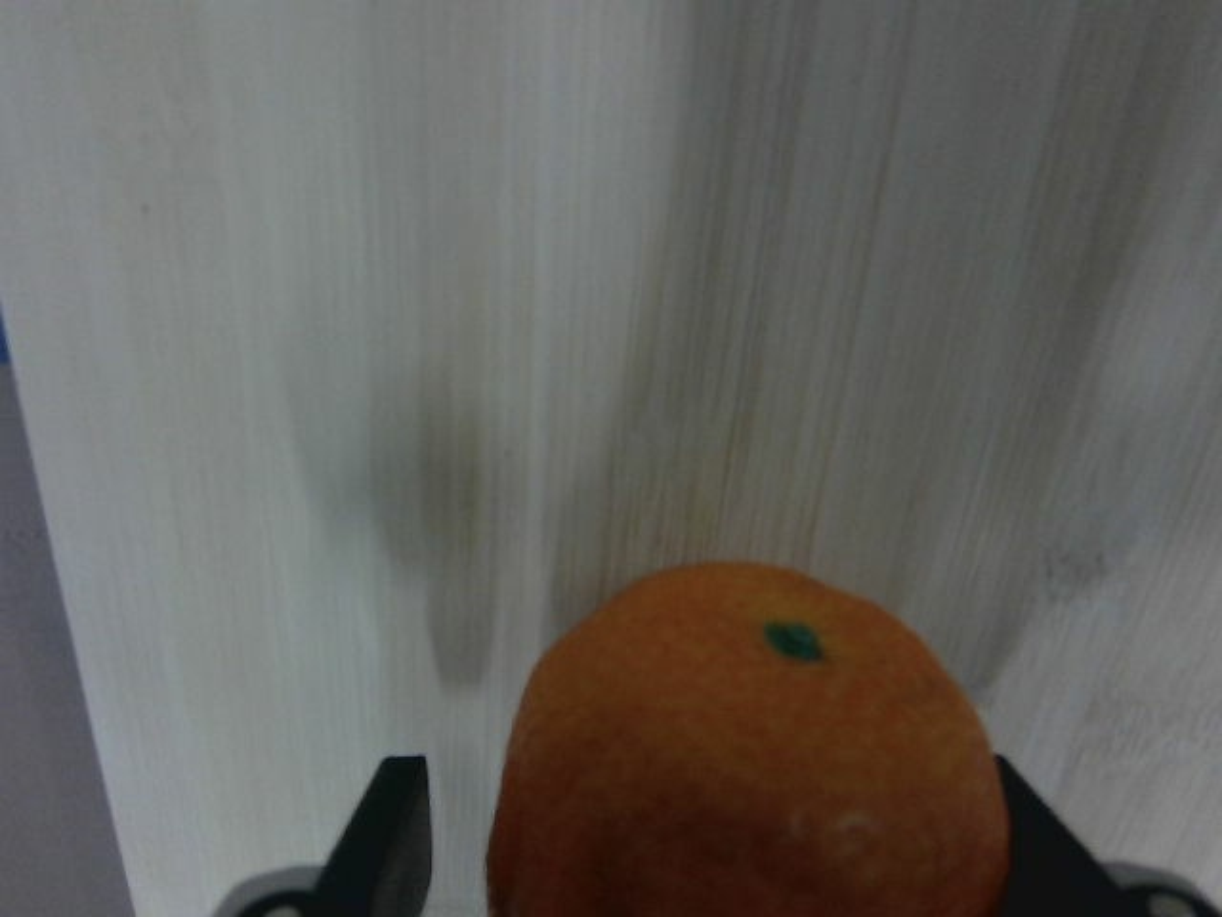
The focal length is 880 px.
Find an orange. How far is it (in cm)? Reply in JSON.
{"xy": [739, 744], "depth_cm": 10.1}
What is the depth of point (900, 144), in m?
0.120
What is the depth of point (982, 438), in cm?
13.9
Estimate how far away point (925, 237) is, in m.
0.125
